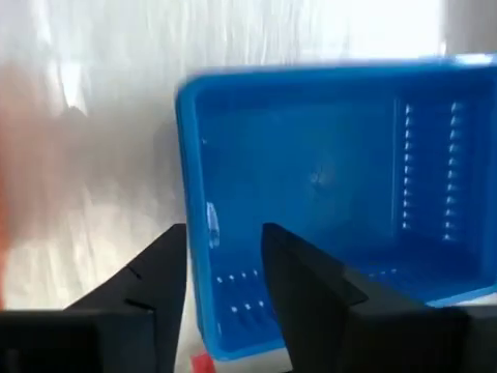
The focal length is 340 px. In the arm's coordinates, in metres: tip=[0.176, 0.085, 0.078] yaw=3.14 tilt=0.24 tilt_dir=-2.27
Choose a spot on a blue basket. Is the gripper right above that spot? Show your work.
Blue basket: pixel (348, 187)
Spot straight below the gripper: (195, 191)
Gap right in the image ≈ 0.097 m
Gap up in the image ≈ -0.001 m
Image right, in the arm's axes = (cos(yaw), sin(yaw)) = (cos(3.14), sin(3.14)) = (-1.000, 0.002)
Image up, in the arm's axes = (-sin(yaw), cos(yaw)) = (-0.002, -1.000)
Move = gap right * image right + gap up * image up = 0.097 * (-1.000, 0.002) + (-0.001) * (-0.002, -1.000) = (-0.097, 0.001) m
New position = tip + move = (0.176, 0.085) + (-0.097, 0.001) = (0.079, 0.086) m
Length of the move = sqrt((-0.097)^2 + 0.001^2) = 0.097 m
Lined up (within 0.02 m)? 0.097 >= 0.02, so no
